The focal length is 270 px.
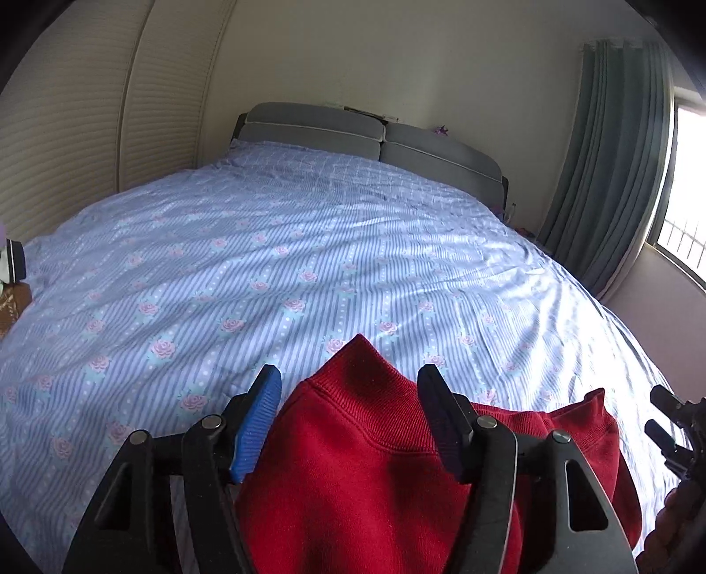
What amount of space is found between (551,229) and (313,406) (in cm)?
241.8

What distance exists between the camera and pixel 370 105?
5.036 ft

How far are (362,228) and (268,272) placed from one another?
27.6cm

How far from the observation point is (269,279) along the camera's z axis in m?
0.318

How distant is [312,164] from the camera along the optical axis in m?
1.106

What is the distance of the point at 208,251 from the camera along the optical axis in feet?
1.116

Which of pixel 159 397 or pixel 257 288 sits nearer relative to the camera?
pixel 159 397

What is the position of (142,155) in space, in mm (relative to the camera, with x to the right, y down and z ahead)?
(-1196, -835, 1053)

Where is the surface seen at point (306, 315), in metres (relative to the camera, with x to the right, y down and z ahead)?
(-0.044, 0.016, 0.274)

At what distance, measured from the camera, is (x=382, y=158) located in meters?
1.465

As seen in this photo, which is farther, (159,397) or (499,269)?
(499,269)

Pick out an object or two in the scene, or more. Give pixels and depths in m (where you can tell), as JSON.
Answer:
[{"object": "grey headboard", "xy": [375, 141], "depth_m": 1.457}, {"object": "blue striped bedsheet", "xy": [287, 265], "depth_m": 0.353}, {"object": "red knit garment", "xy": [375, 464]}]

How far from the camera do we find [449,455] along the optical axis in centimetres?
6.7

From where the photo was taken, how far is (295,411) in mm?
139

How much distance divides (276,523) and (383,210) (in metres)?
0.737

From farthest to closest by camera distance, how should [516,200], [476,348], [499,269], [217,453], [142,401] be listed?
1. [516,200]
2. [499,269]
3. [476,348]
4. [142,401]
5. [217,453]

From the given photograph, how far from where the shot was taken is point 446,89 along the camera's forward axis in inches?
56.19

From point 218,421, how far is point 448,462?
7.0 cm
